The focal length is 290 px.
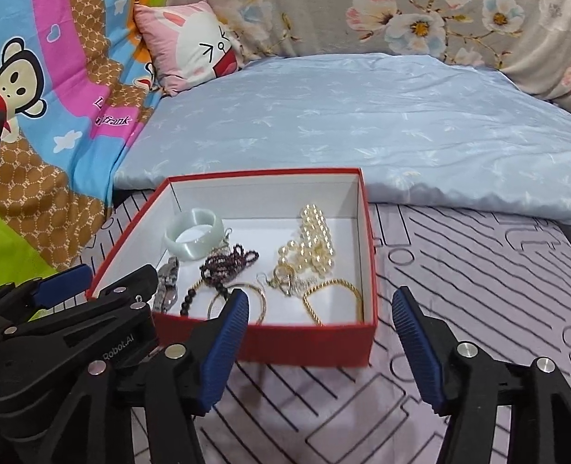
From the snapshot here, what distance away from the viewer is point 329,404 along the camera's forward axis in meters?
0.18

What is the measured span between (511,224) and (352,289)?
230mm

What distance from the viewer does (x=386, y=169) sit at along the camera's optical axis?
0.33 m

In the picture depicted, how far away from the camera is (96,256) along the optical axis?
12.77 inches

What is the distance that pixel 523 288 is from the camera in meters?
0.21

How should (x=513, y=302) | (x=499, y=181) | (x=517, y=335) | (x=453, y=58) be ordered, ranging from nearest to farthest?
(x=517, y=335) < (x=513, y=302) < (x=499, y=181) < (x=453, y=58)

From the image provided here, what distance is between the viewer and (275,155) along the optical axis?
391 millimetres

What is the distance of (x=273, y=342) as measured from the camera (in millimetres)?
174

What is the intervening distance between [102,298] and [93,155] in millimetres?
460

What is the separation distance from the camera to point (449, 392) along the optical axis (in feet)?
0.19

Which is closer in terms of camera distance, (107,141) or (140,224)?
(140,224)

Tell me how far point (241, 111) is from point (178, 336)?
0.48m

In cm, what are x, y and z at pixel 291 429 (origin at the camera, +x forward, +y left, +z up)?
(16.6, 0.0, -13.7)

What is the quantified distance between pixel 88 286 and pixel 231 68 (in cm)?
98.6

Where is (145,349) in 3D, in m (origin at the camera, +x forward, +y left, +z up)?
(0.100, 0.058, -0.047)

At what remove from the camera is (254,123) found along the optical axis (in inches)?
19.05

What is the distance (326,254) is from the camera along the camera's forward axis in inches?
10.02

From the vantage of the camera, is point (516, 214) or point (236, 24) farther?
point (236, 24)

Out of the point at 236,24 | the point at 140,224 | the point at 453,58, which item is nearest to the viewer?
the point at 140,224

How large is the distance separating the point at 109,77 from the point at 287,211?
60.0cm

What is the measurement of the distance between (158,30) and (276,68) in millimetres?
424

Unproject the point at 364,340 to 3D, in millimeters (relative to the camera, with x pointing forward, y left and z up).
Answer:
(164, -47, -67)

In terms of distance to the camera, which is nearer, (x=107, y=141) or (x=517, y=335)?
(x=517, y=335)
